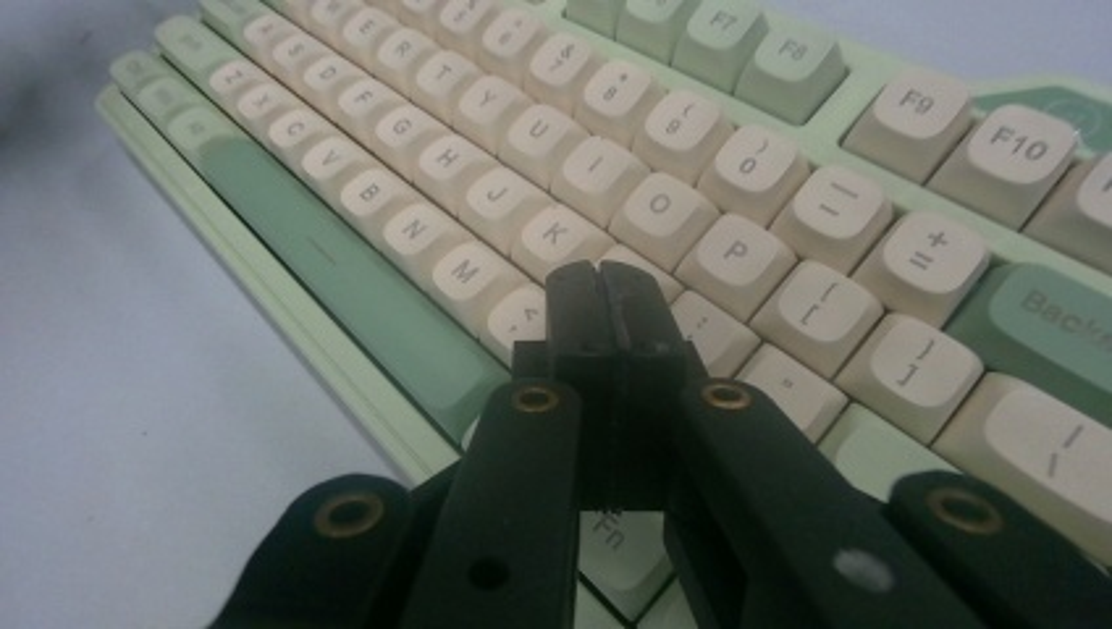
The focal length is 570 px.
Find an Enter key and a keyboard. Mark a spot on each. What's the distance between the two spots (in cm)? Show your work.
Enter key: pixel (1032, 321), depth ~ 9.4 cm
Keyboard: pixel (407, 150), depth ~ 14.5 cm
Difference across the image ~ 12.4 cm
Depth difference = 14.5 - 9.4 = 5.1 cm
Distance = sqrt(difference across the image**2 + depth difference**2) = sqrt(12.4**2 + 5.1**2) = 13.4 cm
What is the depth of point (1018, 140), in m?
0.104
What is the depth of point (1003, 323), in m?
0.095
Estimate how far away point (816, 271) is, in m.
0.108
